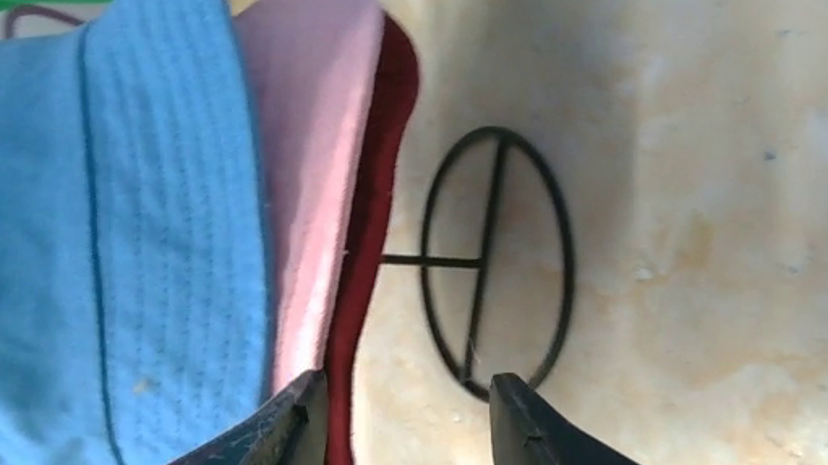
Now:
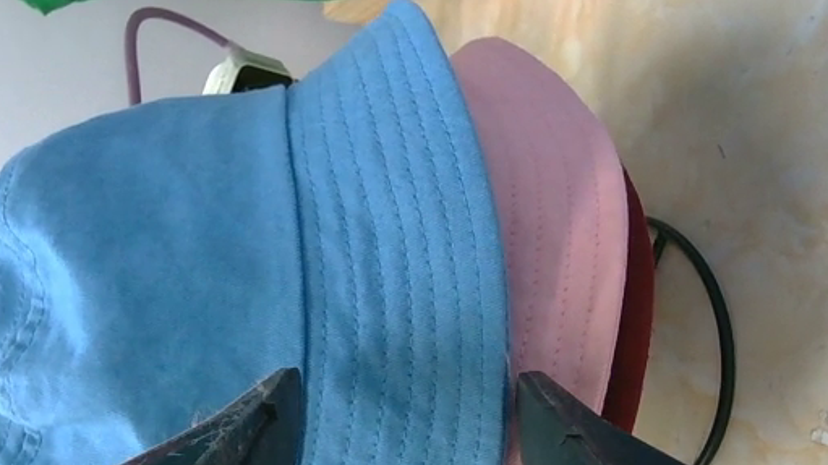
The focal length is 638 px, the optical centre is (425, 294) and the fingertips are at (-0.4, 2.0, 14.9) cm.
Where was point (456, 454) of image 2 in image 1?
[234, 283]
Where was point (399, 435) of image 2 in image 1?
[184, 277]
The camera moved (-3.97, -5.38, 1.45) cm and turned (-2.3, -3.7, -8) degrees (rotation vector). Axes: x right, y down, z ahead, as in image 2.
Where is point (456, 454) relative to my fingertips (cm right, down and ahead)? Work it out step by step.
Same point in image 1: (234, 283)
Lens distortion: small
With the camera's turn undone = (234, 283) rotated by (2.3, 3.7, 8) degrees = (283, 235)
Disparity in y = 235 - 454 = -219 px
Pixels from centre = 235 - 294 = -59 px
Depth = (focal length * move down - pixels from centre * move ahead) / disparity = (638 * (-5.38) - (-59) * 1.45) / (-219) = (-3432.44 - (-85.55)) / (-219) = -3346.89 / (-219) = 15.3 cm
Right of the camera = (x - centre x) * depth / focal length = (456 - 425) * 15.3 / 638 = 0.7 cm
Down from the camera = (y - centre y) * depth / focal length = (454 - 294) * 15.3 / 638 = 3.8 cm
From the fingertips = (right, down, depth) - fingertips = (0.7, 3.8, 15.3) - (-0.4, 2.0, 14.9) = (1.1, 1.8, 0.4) cm
If I closed now, would that point be between the fingertips? maybe
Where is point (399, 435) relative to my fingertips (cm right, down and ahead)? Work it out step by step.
Same point in image 1: (184, 277)
Lens distortion: small
With the camera's turn undone = (184, 277) rotated by (2.3, 3.7, 8) degrees = (236, 222)
Disparity in y = 222 - 435 = -213 px
Pixels from centre = 222 - 294 = -72 px
Depth = (focal length * move down - pixels from centre * move ahead) / disparity = (638 * (-5.38) - (-72) * 1.45) / (-213) = (-3432.44 - (-104.4)) / (-213) = -3328.04 / (-213) = 15.6 cm
Right of the camera = (x - centre x) * depth / focal length = (399 - 425) * 15.6 / 638 = -0.6 cm
Down from the camera = (y - centre y) * depth / focal length = (435 - 294) * 15.6 / 638 = 3.4 cm
From the fingertips = (right, down, depth) - fingertips = (-0.6, 3.4, 15.6) - (-0.4, 2.0, 14.9) = (-0.2, 1.4, 0.7) cm
If I closed now, would that point be between the fingertips? maybe
